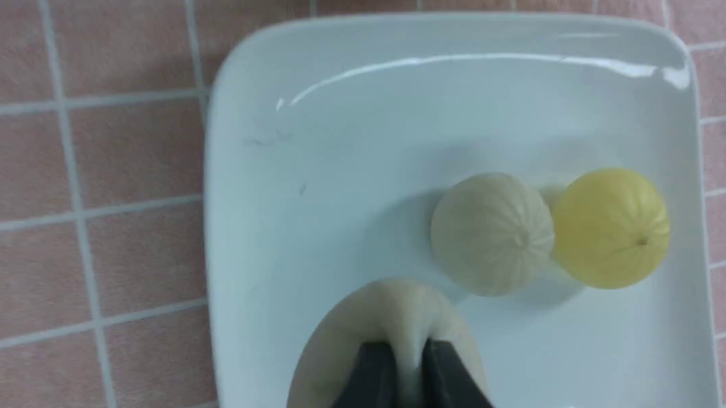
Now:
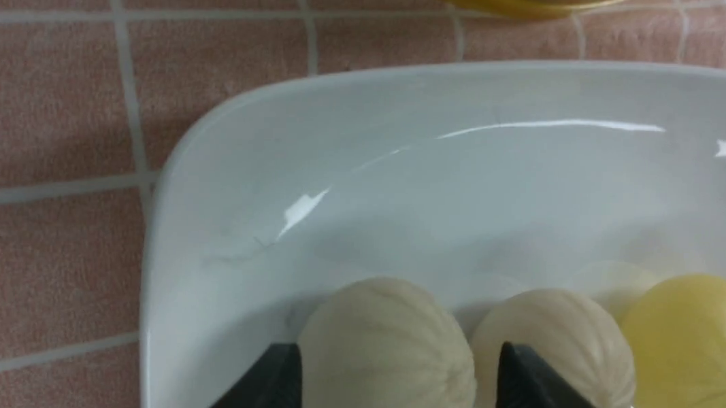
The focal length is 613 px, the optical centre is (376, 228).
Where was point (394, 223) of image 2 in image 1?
[375, 129]
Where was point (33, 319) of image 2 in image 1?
[132, 181]
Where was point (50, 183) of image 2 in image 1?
[141, 92]
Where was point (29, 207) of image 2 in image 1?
[129, 107]
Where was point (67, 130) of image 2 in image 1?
[152, 58]
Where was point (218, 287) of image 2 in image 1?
[251, 166]
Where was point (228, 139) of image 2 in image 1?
[256, 62]
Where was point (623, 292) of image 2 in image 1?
[559, 191]
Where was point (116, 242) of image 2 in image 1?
[183, 133]
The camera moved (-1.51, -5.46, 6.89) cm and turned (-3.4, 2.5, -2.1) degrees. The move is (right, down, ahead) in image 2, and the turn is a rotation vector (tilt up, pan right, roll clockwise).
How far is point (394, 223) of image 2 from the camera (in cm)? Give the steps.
Match in image 1: (375, 129)
Lens distortion: small
With the camera's turn undone = (375, 129) rotated by (3.4, -2.5, 2.1) degrees = (352, 91)
Shift in y = 91 - 223 = -132 px
Pixels from centre = 91 - 228 = -137 px
Depth = (focal length * move down - pixels from centre * move ahead) / shift = (613 * (-5.46) - (-137) * 6.89) / (-132) = (-3346.98 - (-943.93)) / (-132) = -2403.05 / (-132) = 18.2 cm
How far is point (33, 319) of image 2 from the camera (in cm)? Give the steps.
Match in image 1: (132, 181)
Lens distortion: small
With the camera's turn undone = (132, 181) rotated by (3.4, -2.5, 2.1) degrees = (101, 133)
Shift in y = 133 - 319 = -186 px
Pixels from centre = 133 - 228 = -95 px
Depth = (focal length * move down - pixels from centre * move ahead) / shift = (613 * (-5.46) - (-95) * 6.89) / (-186) = (-3346.98 - (-654.55)) / (-186) = -2692.43 / (-186) = 14.5 cm
